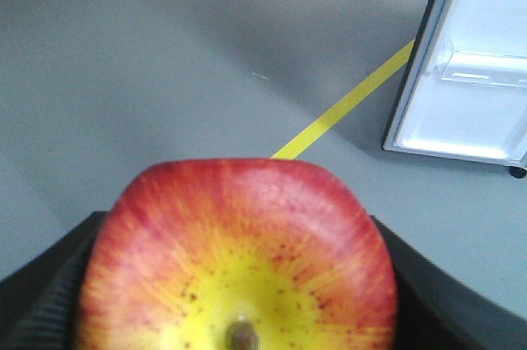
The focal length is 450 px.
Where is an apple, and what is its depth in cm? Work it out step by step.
Pixel: (229, 261)
Edges: (88, 262), (390, 262)
Span in pixels = 390 - 88 = 302 px
Actual span ~ 6.0 cm
Distance from the camera = focal length * actual span / span in pixels = 450 * 6.0 / 302 = 8.9 cm
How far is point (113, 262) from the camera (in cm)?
8.6
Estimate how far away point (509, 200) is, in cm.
124.2
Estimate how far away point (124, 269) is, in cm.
8.5
